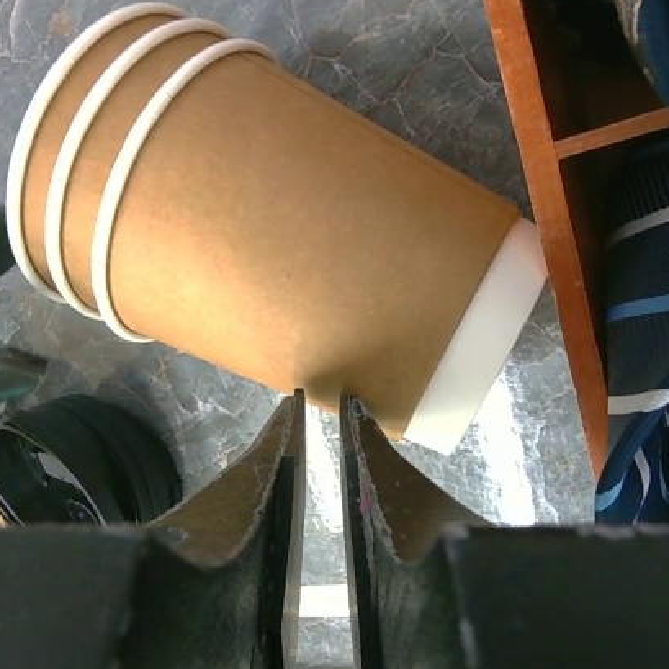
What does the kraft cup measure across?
6.5 centimetres
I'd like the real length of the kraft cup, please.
10.2 centimetres
